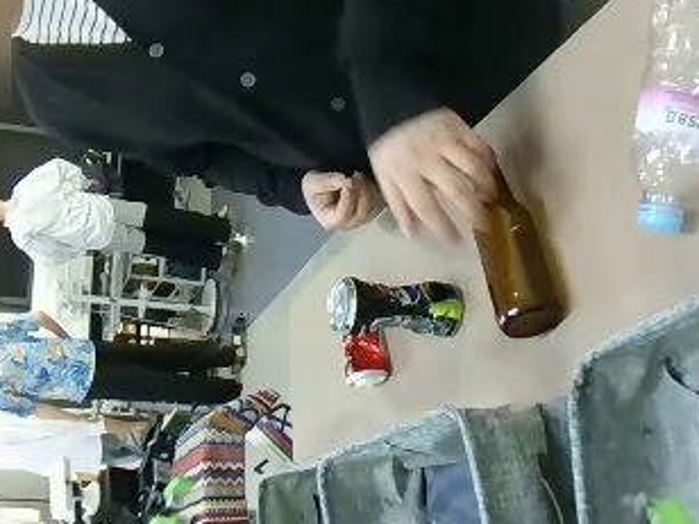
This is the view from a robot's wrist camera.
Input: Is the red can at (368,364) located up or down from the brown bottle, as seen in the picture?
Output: down
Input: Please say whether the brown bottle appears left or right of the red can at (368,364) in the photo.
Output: right
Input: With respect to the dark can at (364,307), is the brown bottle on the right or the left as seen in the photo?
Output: right
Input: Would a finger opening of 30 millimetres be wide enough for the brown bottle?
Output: No.
